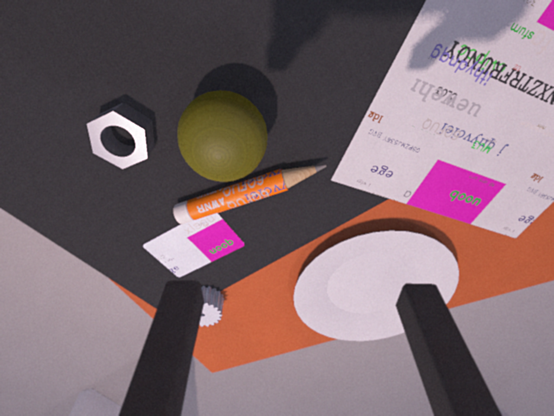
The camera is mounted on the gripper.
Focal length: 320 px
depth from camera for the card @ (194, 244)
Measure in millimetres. Approx. 314 millimetres
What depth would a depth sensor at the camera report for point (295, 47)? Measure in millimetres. Approx. 217 millimetres
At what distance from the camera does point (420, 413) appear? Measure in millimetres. Approx. 2201 millimetres
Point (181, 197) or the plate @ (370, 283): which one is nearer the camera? Point (181, 197)
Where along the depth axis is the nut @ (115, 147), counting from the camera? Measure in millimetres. Approx. 243 millimetres
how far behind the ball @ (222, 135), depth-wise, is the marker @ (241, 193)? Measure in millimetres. Approx. 72 millimetres
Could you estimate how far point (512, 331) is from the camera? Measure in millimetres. Approx. 1663 millimetres
